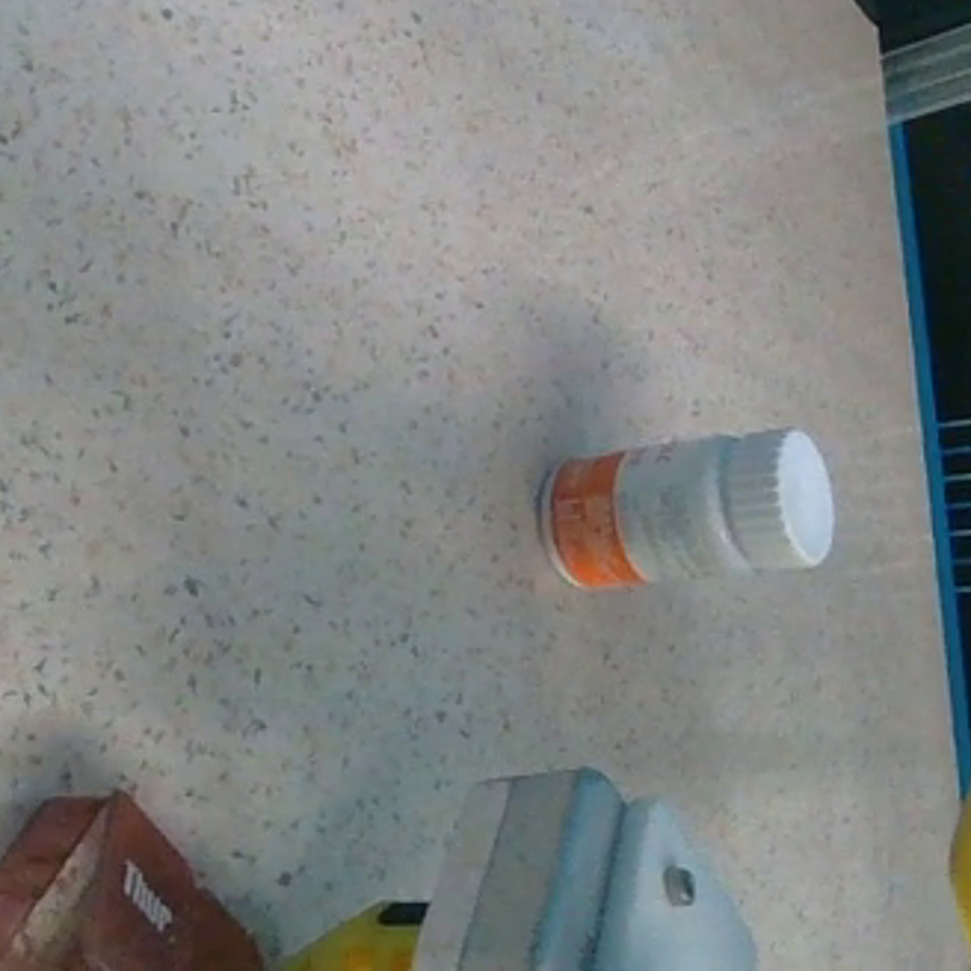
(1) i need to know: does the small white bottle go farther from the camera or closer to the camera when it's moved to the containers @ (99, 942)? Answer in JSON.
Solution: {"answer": "closer"}
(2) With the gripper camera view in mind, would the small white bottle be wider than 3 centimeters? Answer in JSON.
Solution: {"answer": true}
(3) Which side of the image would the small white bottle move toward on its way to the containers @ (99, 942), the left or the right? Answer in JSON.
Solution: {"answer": "left"}
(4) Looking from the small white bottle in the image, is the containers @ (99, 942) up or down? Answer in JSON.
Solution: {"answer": "down"}
